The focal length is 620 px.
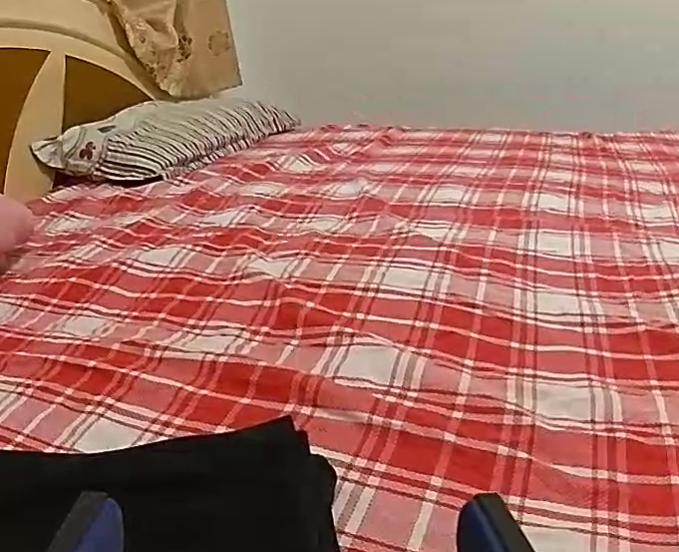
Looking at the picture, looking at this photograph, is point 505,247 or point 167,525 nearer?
point 167,525

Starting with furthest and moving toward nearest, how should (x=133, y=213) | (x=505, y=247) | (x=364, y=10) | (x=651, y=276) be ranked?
(x=364, y=10), (x=133, y=213), (x=505, y=247), (x=651, y=276)

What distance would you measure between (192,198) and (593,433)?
788 mm

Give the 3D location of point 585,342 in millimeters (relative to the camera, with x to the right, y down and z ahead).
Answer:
(225, 56, 524)

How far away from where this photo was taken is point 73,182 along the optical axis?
4.171ft

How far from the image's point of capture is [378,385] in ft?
1.568

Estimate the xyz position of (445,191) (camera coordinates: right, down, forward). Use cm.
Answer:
(16.8, -13.5, 95.7)

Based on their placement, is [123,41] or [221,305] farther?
[123,41]

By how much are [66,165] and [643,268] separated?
3.759 feet

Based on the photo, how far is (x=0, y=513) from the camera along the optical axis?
1.029ft

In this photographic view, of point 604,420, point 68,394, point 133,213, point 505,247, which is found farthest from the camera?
point 133,213

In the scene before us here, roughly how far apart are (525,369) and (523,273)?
0.640ft

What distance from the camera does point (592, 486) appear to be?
0.360 metres

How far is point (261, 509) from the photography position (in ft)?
1.015

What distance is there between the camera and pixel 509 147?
4.089 ft

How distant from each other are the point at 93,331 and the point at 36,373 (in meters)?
0.088

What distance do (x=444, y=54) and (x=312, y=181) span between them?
1.332m

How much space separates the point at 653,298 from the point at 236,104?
119.3 cm

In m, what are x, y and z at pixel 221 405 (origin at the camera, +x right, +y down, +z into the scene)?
(-0.093, 0.102, 0.470)

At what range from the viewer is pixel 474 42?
2092mm

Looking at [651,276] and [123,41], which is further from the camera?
[123,41]

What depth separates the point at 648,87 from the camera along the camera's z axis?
1971mm

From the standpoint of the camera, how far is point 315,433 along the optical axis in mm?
429
